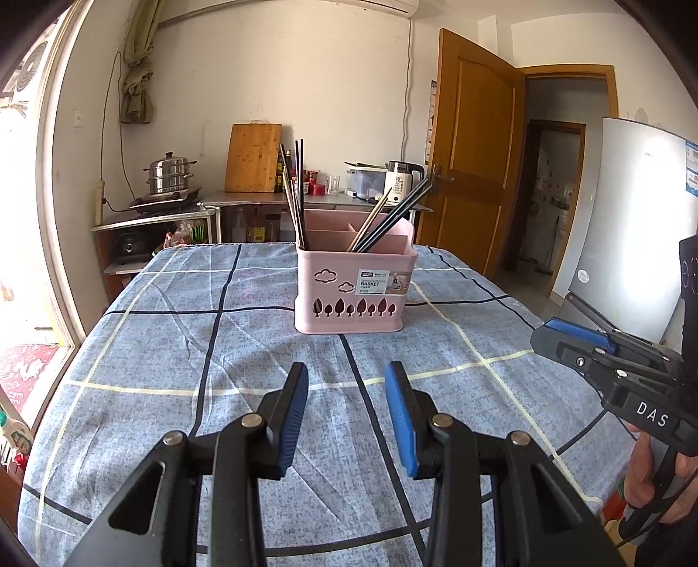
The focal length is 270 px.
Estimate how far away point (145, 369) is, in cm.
23.3
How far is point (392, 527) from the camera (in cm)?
13.7
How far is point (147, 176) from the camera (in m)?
1.216
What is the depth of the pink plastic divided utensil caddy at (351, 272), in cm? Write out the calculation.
Physical size ≈ 13.7 cm
Edges: (298, 271), (411, 275)
Size in the image = √((411 - 298)² + (275 - 271)²) = 113 px
Depth = focal length · physical size / size in the image = 270 · 13.7 / 113 = 32.7 cm
